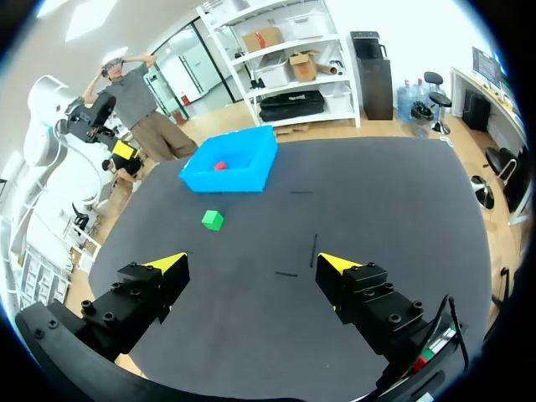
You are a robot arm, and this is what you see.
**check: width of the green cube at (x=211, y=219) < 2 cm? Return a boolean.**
false

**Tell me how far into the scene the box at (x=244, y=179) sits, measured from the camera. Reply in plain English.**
The depth is 36.7 cm.

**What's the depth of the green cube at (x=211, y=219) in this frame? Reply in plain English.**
I'd say 35.1 cm.

